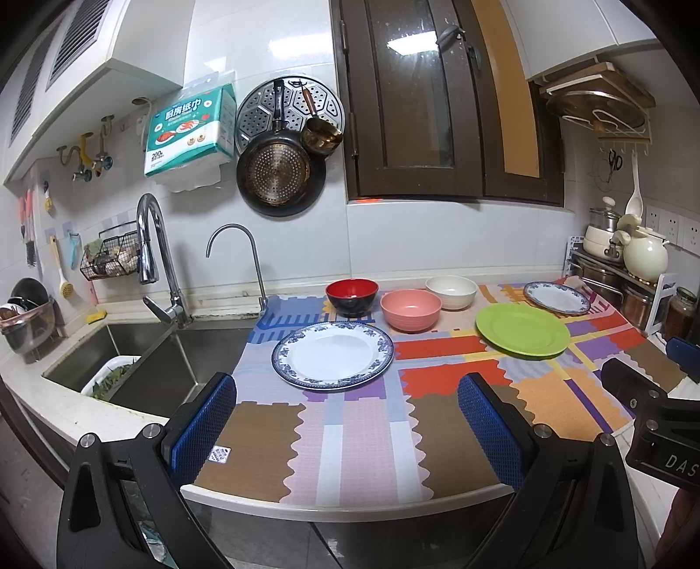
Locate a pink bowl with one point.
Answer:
[410,310]

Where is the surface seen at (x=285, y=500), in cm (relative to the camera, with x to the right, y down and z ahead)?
(-6.3, 20.8, 21.3)

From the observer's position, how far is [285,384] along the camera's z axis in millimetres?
394

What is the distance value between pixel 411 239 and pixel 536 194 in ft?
1.53

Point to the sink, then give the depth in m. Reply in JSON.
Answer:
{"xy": [145, 363], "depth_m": 0.485}

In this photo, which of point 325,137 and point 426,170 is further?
point 426,170

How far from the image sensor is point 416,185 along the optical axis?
609mm

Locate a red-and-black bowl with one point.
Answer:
[351, 296]

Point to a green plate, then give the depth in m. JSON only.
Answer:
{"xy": [523, 331], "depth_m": 0.460}

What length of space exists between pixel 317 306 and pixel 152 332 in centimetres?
55.8

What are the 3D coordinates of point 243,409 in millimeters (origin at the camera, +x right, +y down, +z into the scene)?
(-150, 161, 345)

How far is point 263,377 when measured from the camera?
0.41m

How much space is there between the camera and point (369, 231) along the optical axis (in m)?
0.64

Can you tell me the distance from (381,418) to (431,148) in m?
0.63

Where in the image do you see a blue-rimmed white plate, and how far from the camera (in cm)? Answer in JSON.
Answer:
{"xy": [333, 356], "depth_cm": 45.9}

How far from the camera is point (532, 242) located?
2.096ft

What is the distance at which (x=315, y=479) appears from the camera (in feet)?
0.79

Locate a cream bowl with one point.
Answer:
[451,292]

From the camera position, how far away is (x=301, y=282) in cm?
69.0

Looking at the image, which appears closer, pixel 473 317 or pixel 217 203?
pixel 473 317

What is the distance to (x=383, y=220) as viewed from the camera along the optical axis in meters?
0.63

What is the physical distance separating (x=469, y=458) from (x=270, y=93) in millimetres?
789

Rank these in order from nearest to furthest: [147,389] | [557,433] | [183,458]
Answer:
[183,458] < [557,433] < [147,389]
